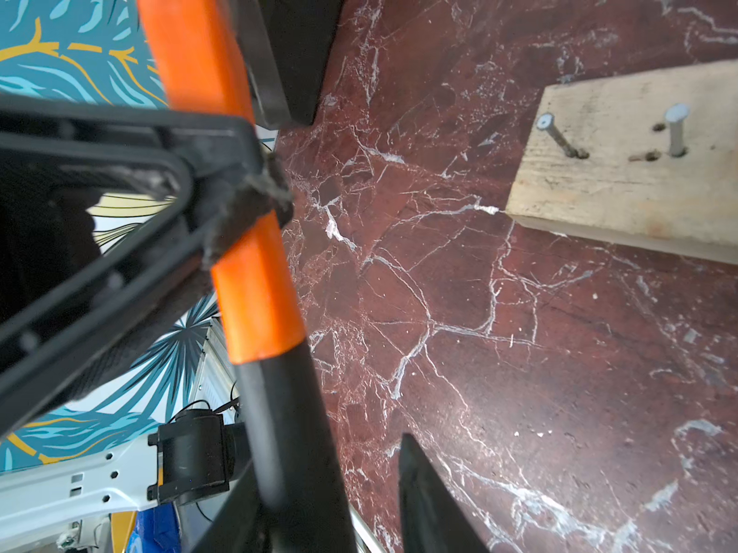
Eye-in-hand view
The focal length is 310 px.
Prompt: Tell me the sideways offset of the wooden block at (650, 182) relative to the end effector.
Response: About 159 mm right.

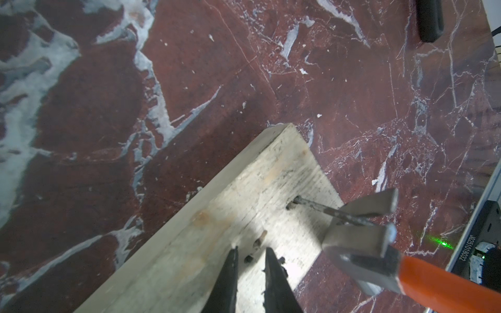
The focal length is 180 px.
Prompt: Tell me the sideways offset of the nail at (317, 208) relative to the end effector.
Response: About 40 mm right.

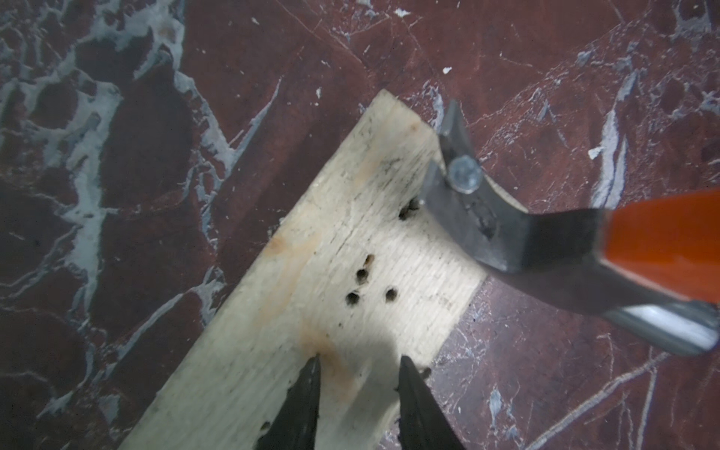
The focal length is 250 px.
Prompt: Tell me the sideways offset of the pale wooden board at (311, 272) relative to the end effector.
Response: About 19 mm left.

